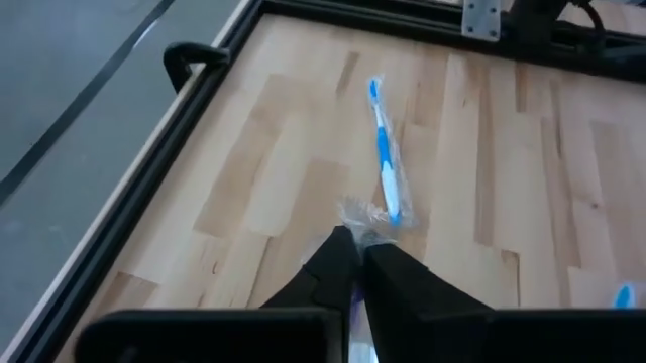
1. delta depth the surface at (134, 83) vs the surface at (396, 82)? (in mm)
Roughly 1168 millimetres farther from the camera.
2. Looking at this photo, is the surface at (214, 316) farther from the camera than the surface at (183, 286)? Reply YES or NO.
NO
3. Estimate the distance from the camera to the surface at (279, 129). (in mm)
372 millimetres from the camera.
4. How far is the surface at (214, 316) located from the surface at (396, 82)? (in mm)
Around 416 millimetres, point to point.
